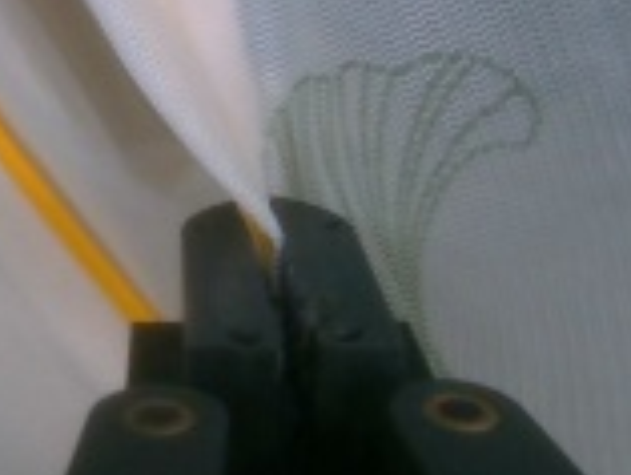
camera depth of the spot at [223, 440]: 6.7 centimetres.
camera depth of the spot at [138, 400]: 7.2 centimetres.
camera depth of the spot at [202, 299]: 8.7 centimetres.
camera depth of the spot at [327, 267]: 9.4 centimetres.
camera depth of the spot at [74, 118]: 16.2 centimetres.
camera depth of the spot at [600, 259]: 16.4 centimetres.
